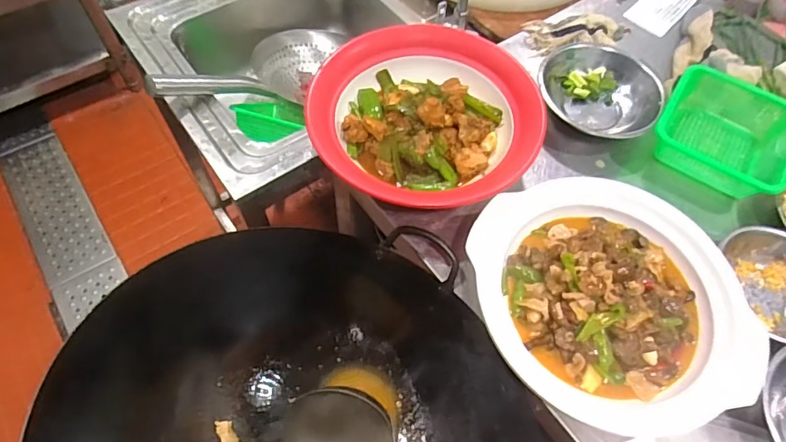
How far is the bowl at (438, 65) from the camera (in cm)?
64.9
